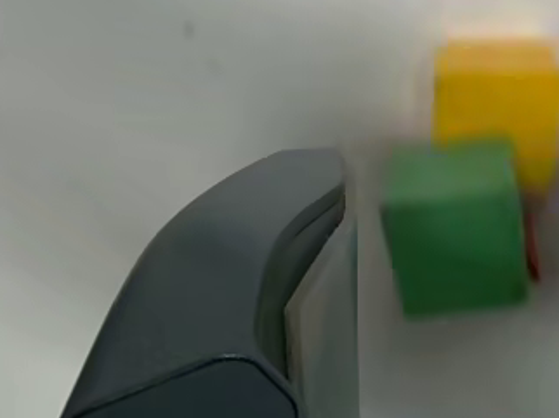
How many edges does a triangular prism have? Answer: Nine edges
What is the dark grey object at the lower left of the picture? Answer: It looks like one of your gripper's fingers.
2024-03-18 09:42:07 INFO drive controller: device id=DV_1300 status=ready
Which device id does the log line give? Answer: DV_1300
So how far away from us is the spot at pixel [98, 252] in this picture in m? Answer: 0.319
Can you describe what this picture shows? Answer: A dark grey gripper finger reaches in from the lower left over a pale surface, with a blurry green block, a yellow block and a bit of something red on the right.
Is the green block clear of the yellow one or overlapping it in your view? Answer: The green block overlaps the yellow one, partly hiding it.
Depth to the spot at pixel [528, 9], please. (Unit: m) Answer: 0.234
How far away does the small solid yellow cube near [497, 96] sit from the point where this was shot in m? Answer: 0.227
